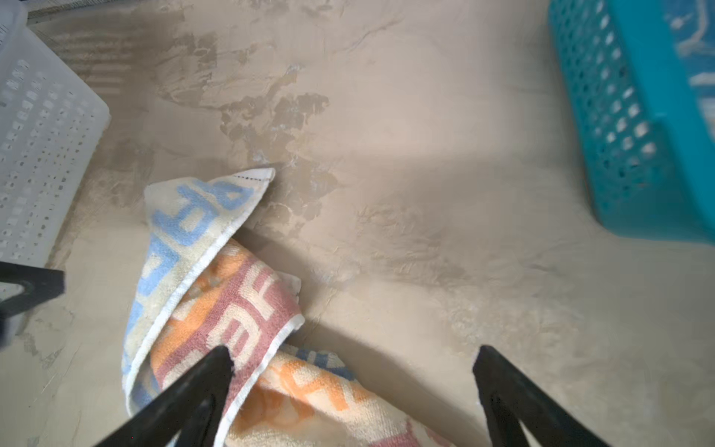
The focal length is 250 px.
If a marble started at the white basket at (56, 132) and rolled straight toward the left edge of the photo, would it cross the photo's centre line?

no

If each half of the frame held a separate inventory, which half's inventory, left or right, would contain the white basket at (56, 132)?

left

